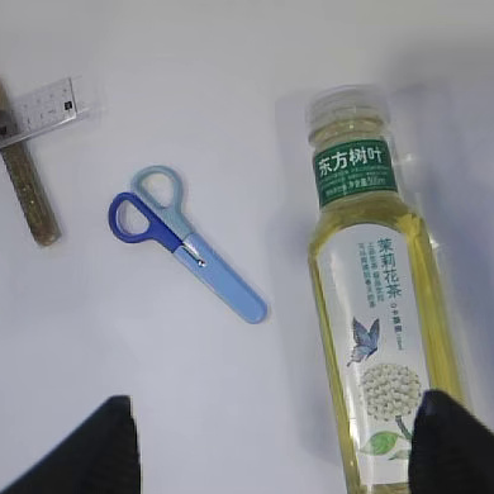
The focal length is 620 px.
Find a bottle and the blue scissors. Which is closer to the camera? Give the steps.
Bottle: pixel (389, 348), depth ≈ 28.2 cm
Blue scissors: pixel (169, 228), depth ≈ 38.1 cm
Comparison: 28.2 < 38.1
Answer: bottle
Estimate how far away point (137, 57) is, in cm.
40.6
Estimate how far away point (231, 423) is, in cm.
36.4
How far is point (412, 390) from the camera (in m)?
0.278
